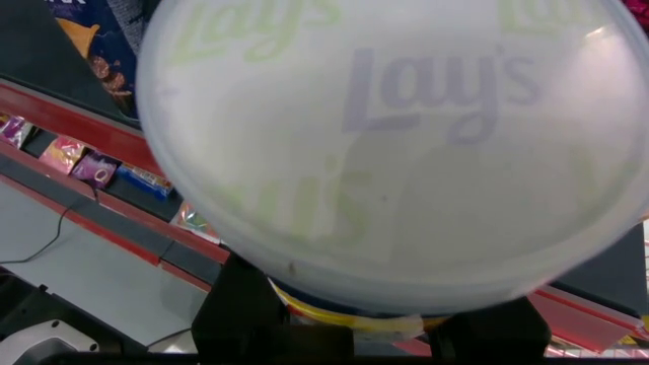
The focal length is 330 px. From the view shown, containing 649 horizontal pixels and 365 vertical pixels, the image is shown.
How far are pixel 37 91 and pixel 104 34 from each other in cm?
20.0

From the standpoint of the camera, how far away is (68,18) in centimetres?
24.4

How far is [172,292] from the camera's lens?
1.181 metres

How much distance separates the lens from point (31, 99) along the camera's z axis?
1.238 ft

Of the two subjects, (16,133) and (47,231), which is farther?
(47,231)

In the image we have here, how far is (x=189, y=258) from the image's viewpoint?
3.648 ft

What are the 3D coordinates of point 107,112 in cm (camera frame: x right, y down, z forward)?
(-22.6, -7.5, 35.2)

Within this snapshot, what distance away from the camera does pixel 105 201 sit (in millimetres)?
812

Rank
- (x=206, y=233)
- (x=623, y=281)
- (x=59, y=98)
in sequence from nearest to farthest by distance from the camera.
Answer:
(x=623, y=281) → (x=59, y=98) → (x=206, y=233)

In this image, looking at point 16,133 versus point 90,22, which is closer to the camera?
point 90,22

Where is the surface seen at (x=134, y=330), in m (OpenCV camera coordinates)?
(-0.650, 0.512, 1.155)

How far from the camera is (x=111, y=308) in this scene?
1.185m

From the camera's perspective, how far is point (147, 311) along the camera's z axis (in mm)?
1170

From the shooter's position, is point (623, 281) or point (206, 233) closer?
point (623, 281)

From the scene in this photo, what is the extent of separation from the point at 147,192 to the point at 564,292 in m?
0.801

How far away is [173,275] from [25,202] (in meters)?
0.861

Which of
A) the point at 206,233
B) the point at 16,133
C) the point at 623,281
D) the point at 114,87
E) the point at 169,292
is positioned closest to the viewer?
the point at 623,281

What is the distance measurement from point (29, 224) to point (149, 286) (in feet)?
2.068

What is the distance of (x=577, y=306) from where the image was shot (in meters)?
0.231

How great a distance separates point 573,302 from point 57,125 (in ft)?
1.708

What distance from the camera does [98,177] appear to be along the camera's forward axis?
2.631ft

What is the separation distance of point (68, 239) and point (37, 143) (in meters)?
0.588

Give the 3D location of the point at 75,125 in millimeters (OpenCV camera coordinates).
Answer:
(-271, -63, 366)
